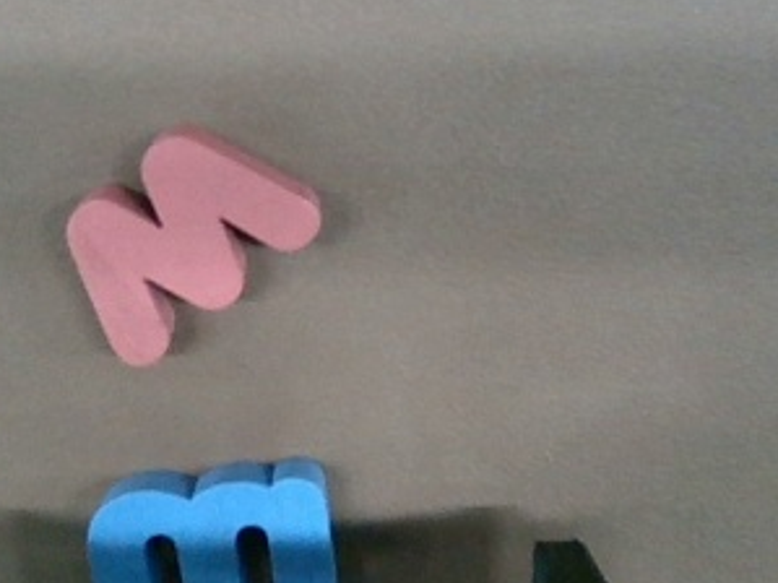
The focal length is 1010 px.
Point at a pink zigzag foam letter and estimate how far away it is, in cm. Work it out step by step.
Position in the image: (209, 188)
Edges: (92, 301), (266, 165)
Span in pixels = sqrt((266 - 92)^2 + (301 - 165)^2) = 221 px
Actual span ≈ 3.2 cm
Distance from the camera = focal length * actual span / span in pixels = 1010 * 3.2 / 221 = 14.6 cm
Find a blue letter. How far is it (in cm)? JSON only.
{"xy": [204, 514], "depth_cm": 15.0}
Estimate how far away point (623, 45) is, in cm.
13.9
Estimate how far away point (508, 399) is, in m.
0.155
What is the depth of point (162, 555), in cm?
16.0
